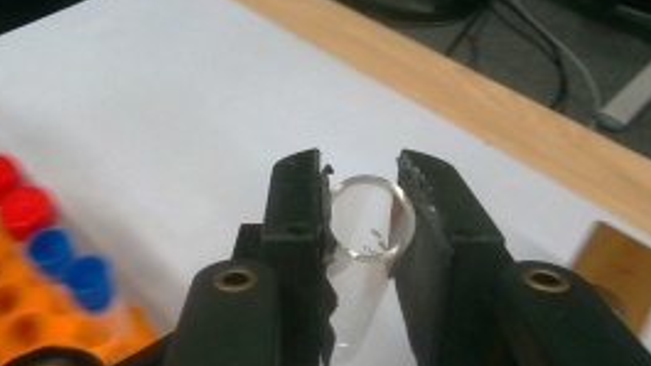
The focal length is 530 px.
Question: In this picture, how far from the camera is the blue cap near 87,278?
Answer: 186 millimeters

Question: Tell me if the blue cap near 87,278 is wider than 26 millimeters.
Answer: no

